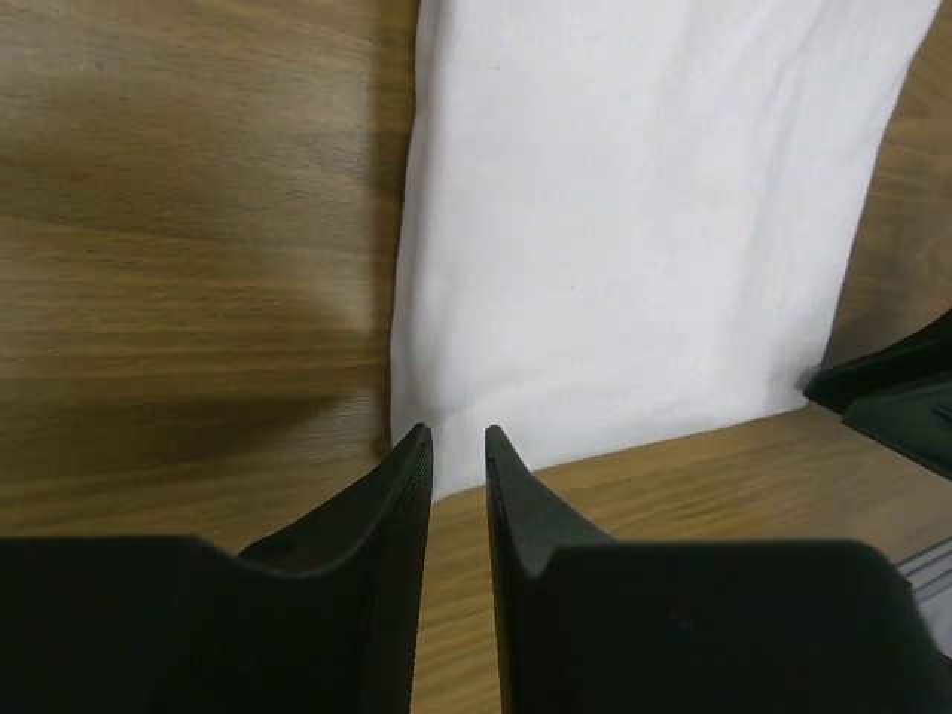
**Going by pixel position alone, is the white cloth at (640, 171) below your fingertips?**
no

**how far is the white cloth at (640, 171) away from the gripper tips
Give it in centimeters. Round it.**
10

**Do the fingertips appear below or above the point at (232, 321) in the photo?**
below

